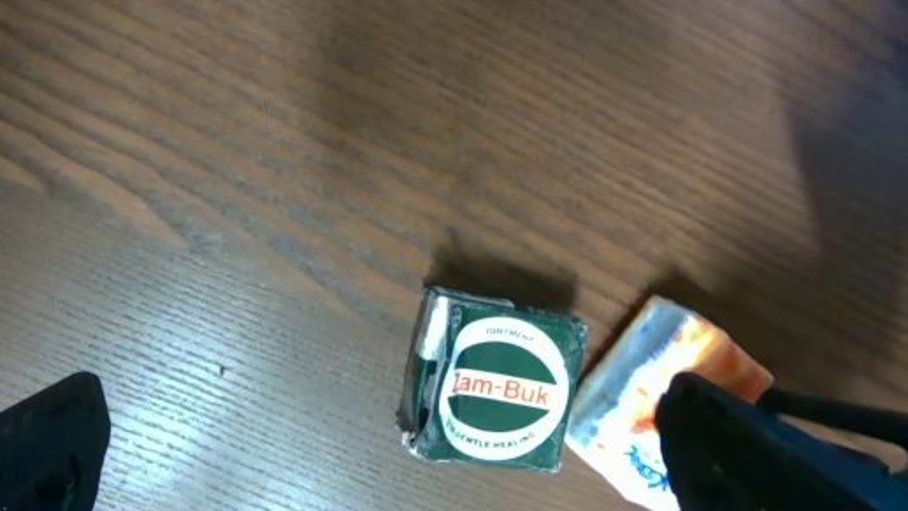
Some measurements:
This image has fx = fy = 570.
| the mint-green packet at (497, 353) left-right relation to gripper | Right |
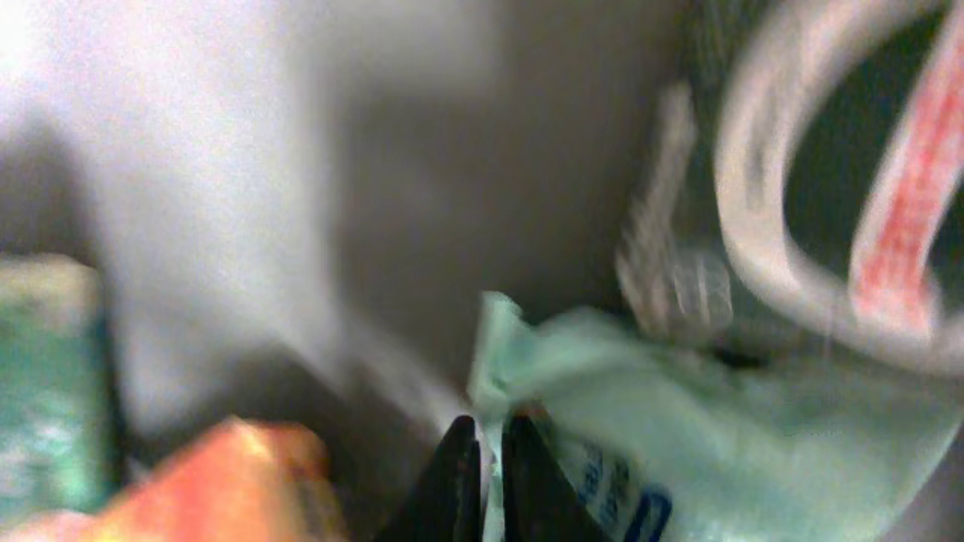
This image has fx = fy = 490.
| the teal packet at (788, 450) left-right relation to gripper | Right |
